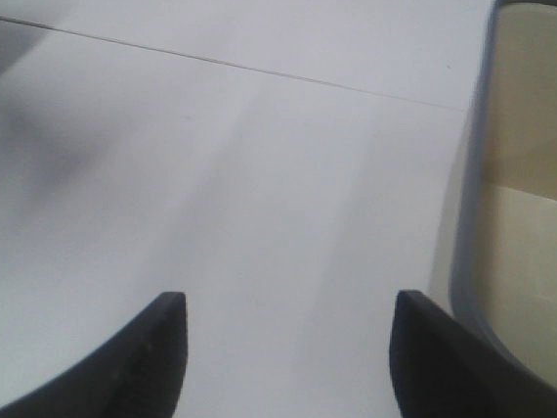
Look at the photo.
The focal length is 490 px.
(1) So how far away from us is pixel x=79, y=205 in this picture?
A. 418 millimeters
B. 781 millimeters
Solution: A.
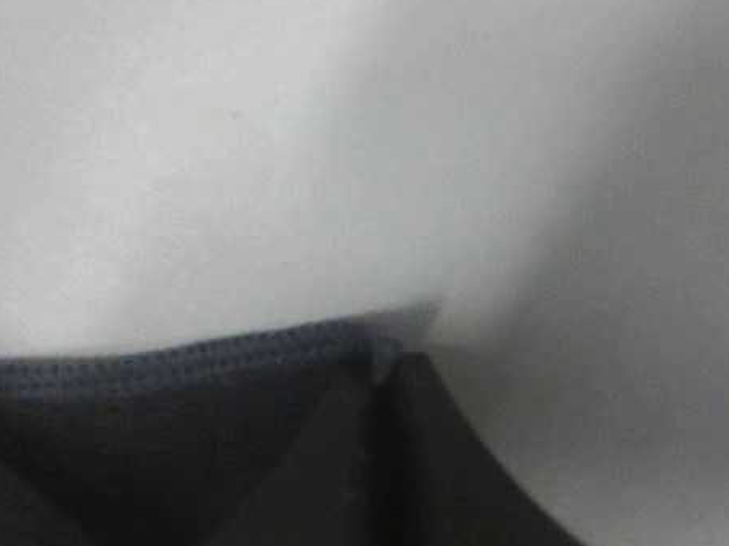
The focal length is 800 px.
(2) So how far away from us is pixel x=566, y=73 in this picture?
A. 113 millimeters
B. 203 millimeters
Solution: A.
